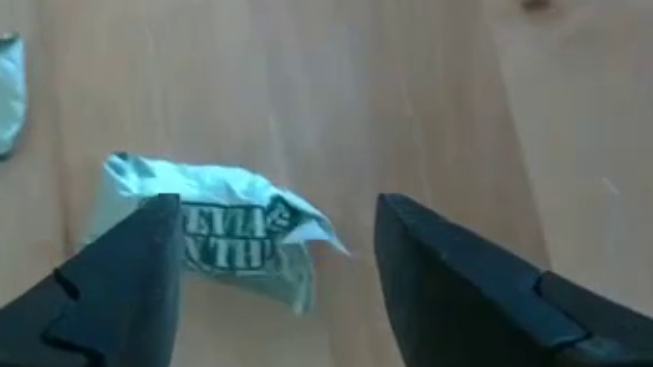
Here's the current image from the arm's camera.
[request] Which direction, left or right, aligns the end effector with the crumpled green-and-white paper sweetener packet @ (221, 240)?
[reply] left
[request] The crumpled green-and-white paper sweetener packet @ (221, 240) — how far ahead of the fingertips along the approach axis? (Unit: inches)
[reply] about 0.4 in
